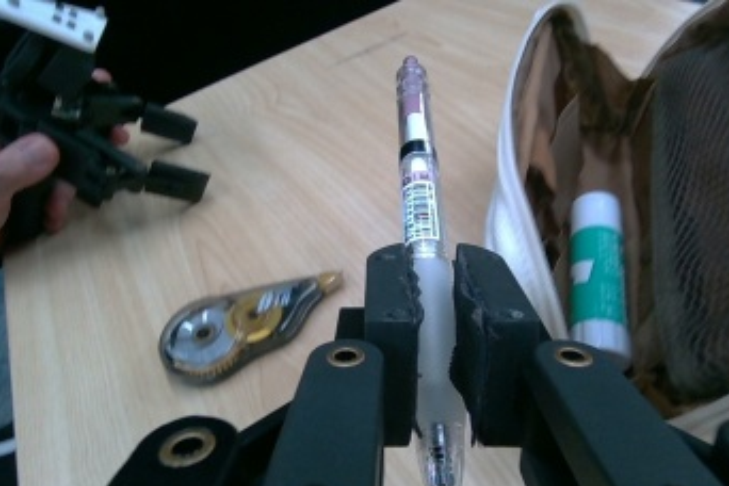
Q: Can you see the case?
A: Yes.
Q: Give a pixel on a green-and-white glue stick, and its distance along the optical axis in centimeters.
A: (595,273), 21.1 centimeters
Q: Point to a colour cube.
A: I can't see the colour cube here.
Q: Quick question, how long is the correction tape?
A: I make the correction tape about 10.3 centimeters.
